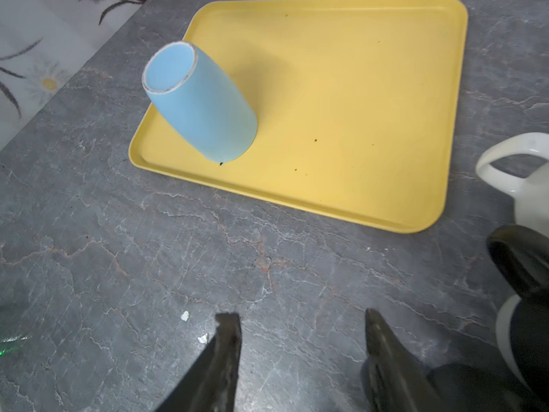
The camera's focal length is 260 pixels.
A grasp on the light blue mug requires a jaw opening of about 2.8 in.
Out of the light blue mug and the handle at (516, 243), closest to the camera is the handle.
